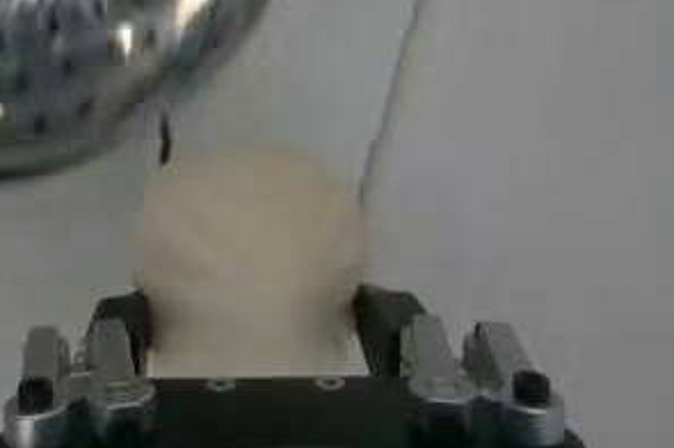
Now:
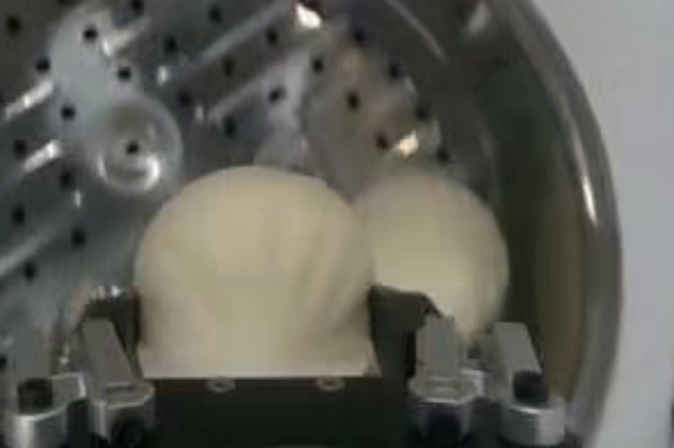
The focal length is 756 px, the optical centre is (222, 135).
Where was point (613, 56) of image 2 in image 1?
out of view
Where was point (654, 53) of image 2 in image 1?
out of view
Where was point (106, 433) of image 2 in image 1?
on the gripper
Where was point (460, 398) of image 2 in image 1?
on the gripper
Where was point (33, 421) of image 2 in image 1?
on the gripper
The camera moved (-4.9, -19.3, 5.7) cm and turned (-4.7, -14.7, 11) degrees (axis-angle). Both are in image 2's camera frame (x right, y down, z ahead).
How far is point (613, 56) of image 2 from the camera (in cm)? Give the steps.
Match in image 1: out of view, so can't triangulate
Depth by eye ≈ 52.6 cm
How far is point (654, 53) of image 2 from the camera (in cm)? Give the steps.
Match in image 1: out of view, so can't triangulate
Depth by eye ≈ 53.1 cm
